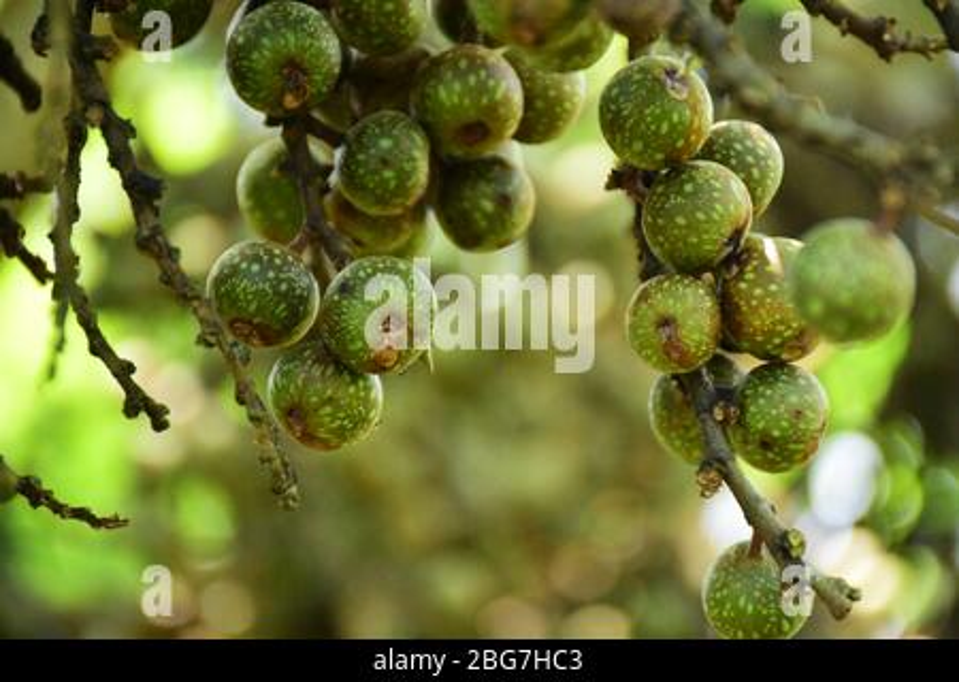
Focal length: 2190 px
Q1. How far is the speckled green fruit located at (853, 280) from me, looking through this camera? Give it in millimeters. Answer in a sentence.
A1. Measured from the camera, the speckled green fruit located at (853, 280) is 461 mm away.

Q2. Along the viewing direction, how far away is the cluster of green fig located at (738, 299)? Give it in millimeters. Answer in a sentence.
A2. The estimated depth of the cluster of green fig located at (738, 299) from the camera is 578 mm.

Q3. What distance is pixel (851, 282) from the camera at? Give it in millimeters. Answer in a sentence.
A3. The estimated depth of pixel (851, 282) from the camera is 462 mm.

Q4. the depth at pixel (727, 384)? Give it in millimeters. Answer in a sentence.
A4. The range from the camera to pixel (727, 384) is 587 mm.

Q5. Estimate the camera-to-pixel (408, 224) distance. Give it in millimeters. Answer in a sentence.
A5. In camera coordinates, pixel (408, 224) has a depth of 655 mm.

